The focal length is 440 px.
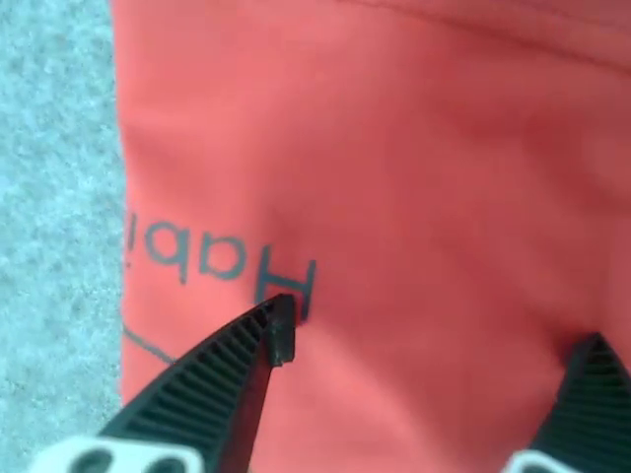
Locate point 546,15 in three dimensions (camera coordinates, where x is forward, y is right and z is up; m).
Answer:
(0.100, 0.050, 0.050)

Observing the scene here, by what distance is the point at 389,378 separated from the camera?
4.77 inches

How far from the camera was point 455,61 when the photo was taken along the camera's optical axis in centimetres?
10.7

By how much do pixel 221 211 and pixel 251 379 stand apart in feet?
0.164

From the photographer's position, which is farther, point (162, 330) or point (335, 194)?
point (162, 330)

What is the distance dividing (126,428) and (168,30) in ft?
0.335

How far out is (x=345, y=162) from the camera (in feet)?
0.384

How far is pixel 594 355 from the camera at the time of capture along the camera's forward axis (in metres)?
0.102

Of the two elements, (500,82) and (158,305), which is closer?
(500,82)

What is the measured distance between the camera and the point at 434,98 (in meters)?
0.109

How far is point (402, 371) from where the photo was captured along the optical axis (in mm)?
121

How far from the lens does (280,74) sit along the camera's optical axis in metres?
0.118

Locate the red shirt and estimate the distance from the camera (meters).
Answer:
(394,168), 0.114 meters

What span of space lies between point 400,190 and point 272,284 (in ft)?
0.148

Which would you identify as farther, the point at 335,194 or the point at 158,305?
the point at 158,305

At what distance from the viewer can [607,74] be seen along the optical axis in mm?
100

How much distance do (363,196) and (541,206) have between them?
0.043 metres

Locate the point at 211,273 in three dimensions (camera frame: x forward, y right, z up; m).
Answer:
(0.133, -0.034, -0.011)
